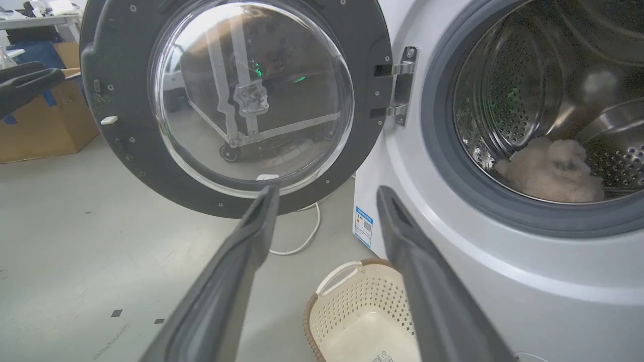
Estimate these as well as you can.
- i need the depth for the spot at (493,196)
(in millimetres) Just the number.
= 406
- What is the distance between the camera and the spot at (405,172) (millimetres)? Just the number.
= 518
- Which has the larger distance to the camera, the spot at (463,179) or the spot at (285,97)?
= spot at (463,179)
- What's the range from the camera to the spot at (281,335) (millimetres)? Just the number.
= 545
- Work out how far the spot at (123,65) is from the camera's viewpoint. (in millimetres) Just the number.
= 308
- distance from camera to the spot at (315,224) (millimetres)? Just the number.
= 841
